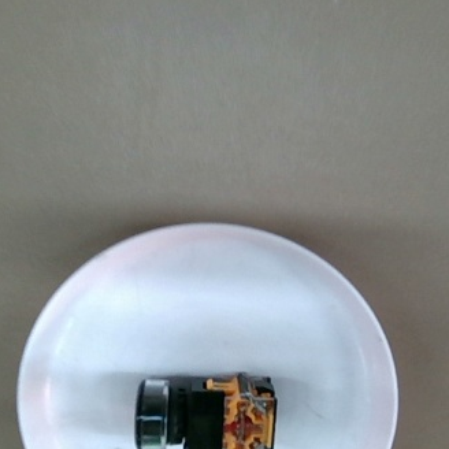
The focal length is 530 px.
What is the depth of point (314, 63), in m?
0.243
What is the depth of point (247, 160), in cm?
25.1
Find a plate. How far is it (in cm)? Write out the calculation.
Position in the image: (185, 299)
Edges: (18, 399), (396, 399)
Size in the image = 396 - 18 = 378 px
Actual size ≈ 18.3 cm
Depth = focal length × actual size / size in the image = 530 × 18.3 / 378 = 25.7 cm
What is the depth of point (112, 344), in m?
0.264
